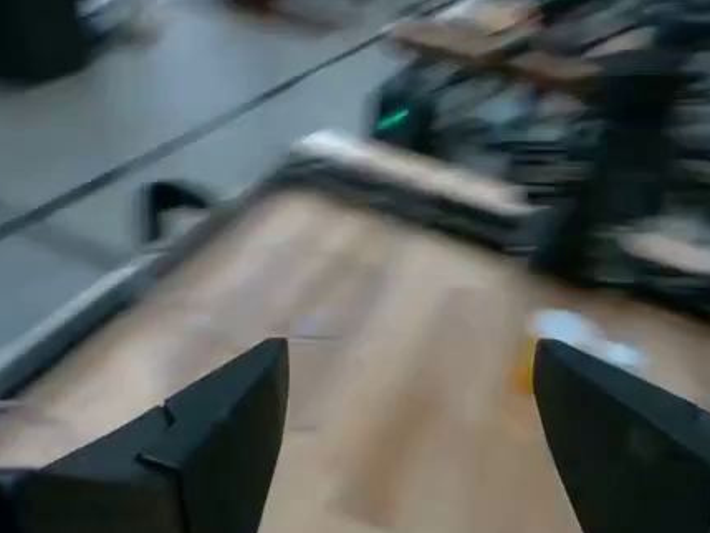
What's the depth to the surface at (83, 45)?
318 cm.
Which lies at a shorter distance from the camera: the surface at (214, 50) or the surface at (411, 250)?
The surface at (411, 250) is closest.
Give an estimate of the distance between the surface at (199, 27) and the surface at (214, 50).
I'd say 56 cm.
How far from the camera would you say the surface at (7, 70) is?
About 293 cm from the camera.
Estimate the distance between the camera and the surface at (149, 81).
Depth: 332 cm.
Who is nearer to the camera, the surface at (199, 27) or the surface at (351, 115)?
The surface at (351, 115) is closer to the camera.
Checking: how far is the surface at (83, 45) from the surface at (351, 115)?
Just about 162 cm.
